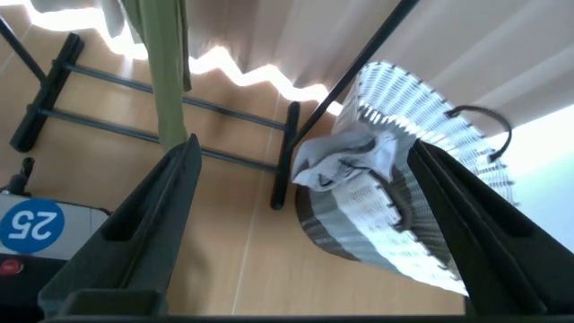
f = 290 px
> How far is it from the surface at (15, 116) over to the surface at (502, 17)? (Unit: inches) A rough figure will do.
Best guess: 52 in.
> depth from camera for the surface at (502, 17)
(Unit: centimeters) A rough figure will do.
73 cm.
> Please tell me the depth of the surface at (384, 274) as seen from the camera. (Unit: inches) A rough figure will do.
The camera is 40 in from the surface at (384, 274).
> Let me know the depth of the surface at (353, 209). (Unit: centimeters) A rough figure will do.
I'd estimate 63 cm.
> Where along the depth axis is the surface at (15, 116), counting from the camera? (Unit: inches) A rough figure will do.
31 in.
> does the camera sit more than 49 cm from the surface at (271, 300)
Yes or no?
Yes
